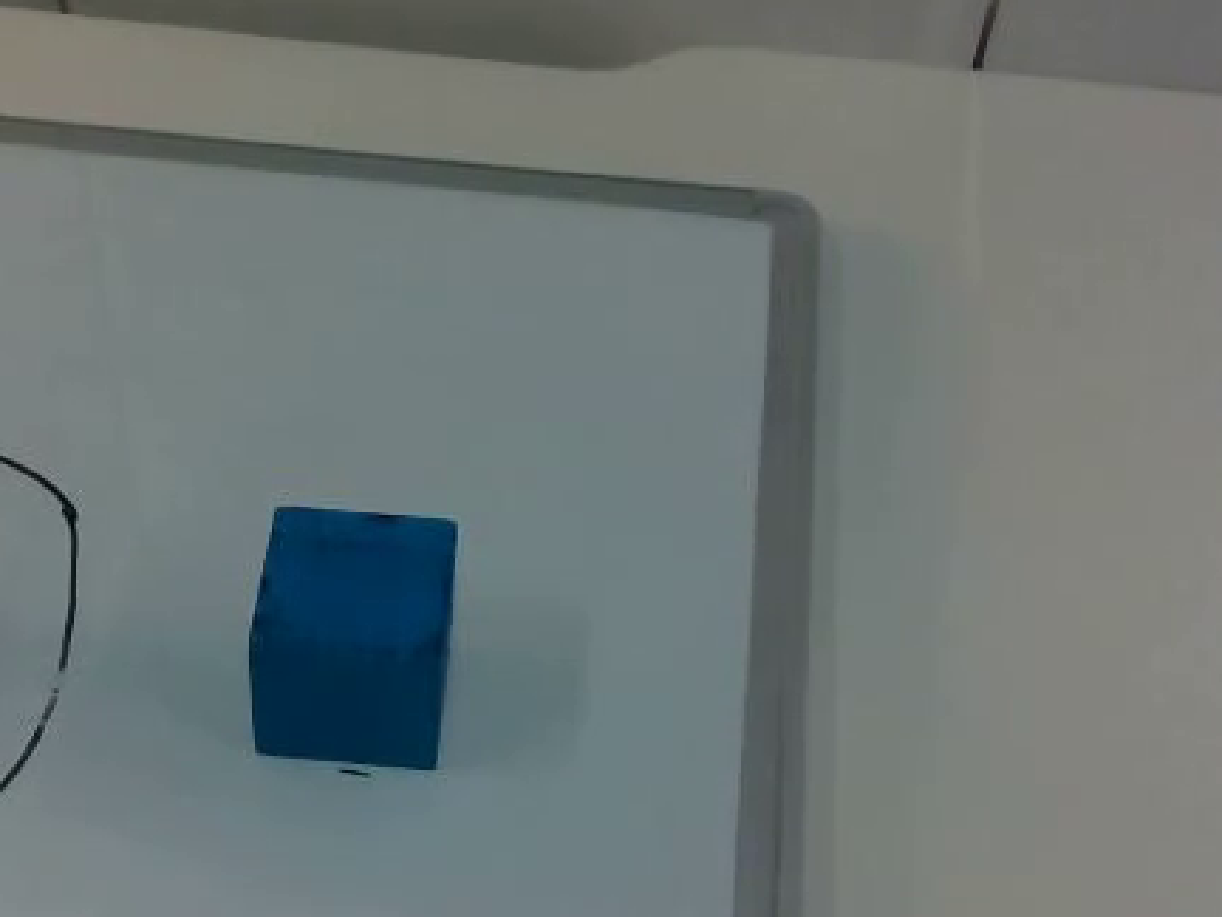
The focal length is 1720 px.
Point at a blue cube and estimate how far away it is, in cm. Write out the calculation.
Pixel: (352, 635)
Edge pixels: (340, 764), (360, 513)
Span in the image = sqrt((360 - 340)^2 + (764 - 513)^2) = 252 px
Real span ≈ 6.8 cm
Depth = focal length * real span / span in the image = 1720 * 6.8 / 252 = 46.4 cm
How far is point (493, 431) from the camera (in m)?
0.553
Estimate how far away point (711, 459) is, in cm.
54.4
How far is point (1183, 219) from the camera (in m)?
0.631
